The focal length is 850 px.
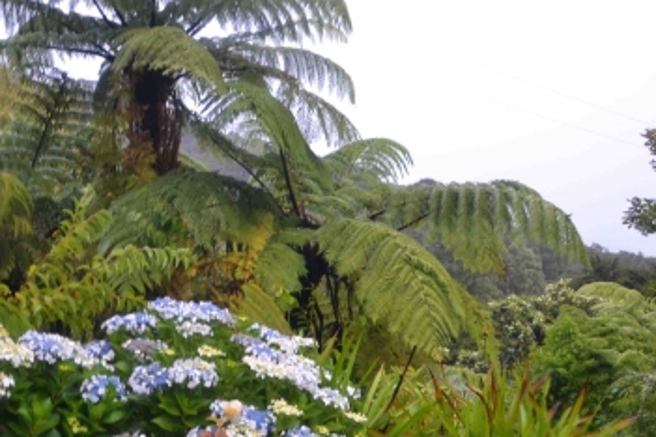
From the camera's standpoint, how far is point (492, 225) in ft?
15.3

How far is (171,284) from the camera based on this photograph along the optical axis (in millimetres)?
4045

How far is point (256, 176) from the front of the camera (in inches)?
203

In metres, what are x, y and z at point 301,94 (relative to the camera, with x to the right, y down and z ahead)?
(-0.18, -0.84, 5.82)

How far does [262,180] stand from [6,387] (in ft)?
11.2

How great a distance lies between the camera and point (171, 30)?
4.40m

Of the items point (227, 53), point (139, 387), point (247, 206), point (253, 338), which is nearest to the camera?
point (139, 387)

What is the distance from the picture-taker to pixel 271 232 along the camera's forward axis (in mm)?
4564

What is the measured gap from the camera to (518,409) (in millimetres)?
3343

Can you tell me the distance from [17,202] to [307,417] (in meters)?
2.12

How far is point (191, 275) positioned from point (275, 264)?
41 cm

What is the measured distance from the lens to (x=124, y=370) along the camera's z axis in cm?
241

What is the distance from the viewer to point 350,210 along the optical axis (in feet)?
16.2

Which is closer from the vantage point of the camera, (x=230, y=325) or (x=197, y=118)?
(x=230, y=325)

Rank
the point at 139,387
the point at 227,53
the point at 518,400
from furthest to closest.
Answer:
the point at 227,53 > the point at 518,400 > the point at 139,387

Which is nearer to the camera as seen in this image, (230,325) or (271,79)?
(230,325)

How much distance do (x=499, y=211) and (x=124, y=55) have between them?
6.96 ft

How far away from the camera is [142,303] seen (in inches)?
129

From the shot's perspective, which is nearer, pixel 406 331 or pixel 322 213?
pixel 406 331

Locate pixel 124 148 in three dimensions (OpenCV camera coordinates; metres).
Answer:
(-1.25, -0.43, 5.16)

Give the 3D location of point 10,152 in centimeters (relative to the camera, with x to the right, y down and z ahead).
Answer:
(-211, -44, 554)

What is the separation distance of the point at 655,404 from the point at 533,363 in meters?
0.86

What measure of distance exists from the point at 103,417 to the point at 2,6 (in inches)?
142
